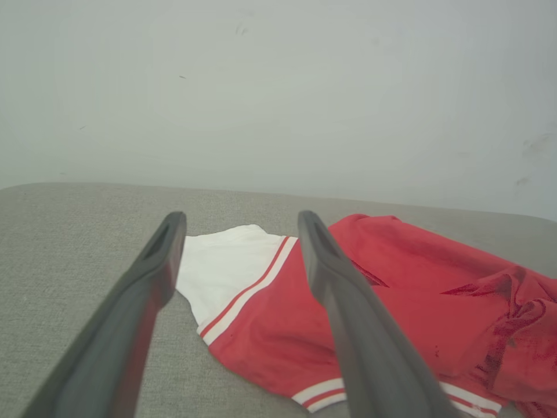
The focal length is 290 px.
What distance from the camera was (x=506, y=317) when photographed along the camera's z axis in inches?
9.08

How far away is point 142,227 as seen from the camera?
0.347m

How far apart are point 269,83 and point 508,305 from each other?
502 millimetres

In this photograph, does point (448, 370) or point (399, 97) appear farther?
point (399, 97)

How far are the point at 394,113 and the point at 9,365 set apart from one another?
2.322ft

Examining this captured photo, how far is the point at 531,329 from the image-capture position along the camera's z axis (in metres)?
0.226

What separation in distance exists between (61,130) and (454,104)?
2.773ft

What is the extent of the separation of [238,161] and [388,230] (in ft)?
1.266

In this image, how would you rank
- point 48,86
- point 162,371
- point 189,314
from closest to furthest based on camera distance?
point 162,371 < point 189,314 < point 48,86

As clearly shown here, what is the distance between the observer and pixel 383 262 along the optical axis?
1.050 feet

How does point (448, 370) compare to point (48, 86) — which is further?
point (48, 86)

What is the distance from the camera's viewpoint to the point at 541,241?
1.631 feet

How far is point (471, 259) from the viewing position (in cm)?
28.5

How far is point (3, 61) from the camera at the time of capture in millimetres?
463

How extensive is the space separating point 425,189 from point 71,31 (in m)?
0.836

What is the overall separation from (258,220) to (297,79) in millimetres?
325

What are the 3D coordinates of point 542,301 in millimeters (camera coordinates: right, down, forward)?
(198, 69, 223)

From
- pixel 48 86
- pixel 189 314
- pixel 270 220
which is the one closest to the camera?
pixel 189 314

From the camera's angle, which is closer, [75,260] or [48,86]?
[75,260]

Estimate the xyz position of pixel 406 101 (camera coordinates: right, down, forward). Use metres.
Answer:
(0.270, -0.230, 0.618)

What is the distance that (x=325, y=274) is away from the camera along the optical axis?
3.17 inches

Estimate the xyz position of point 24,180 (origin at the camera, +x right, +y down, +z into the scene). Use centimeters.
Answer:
(-57.9, -6.3, 57.9)

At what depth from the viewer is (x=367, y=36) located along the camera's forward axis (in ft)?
1.790
